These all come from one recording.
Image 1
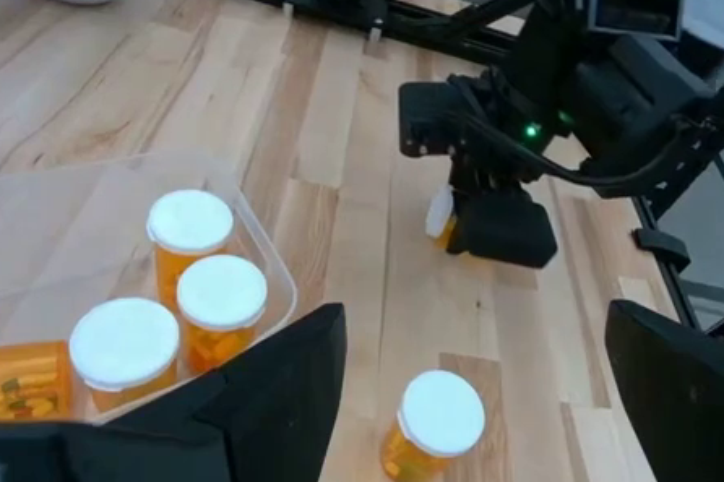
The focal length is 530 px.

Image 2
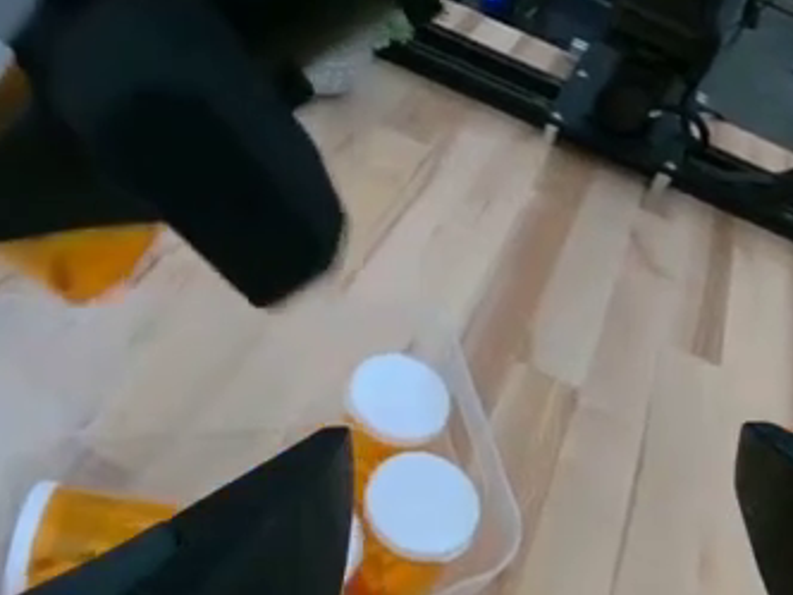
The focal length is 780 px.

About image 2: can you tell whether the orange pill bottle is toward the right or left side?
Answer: left
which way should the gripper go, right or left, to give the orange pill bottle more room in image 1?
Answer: right
